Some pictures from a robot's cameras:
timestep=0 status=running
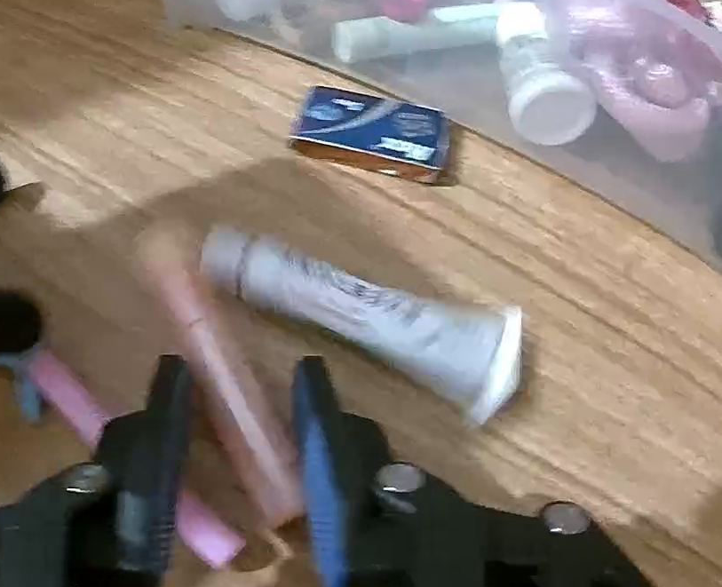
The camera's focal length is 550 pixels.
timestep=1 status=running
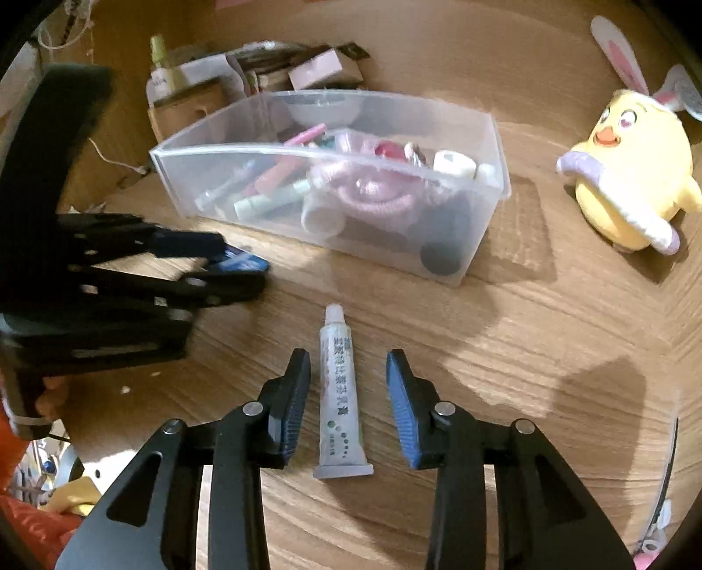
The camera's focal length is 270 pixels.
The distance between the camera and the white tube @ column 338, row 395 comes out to eleven centimetres.
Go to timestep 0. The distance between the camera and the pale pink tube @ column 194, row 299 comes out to thirteen centimetres.
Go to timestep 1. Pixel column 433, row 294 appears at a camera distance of sixteen centimetres.
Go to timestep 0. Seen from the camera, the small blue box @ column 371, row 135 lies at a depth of seventeen centimetres.
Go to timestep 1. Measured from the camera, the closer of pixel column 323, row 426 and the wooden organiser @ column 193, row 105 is pixel column 323, row 426.
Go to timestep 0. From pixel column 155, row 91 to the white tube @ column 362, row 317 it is twelve centimetres.
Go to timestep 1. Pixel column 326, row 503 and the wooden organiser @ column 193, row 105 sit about thirty-six centimetres from each other.
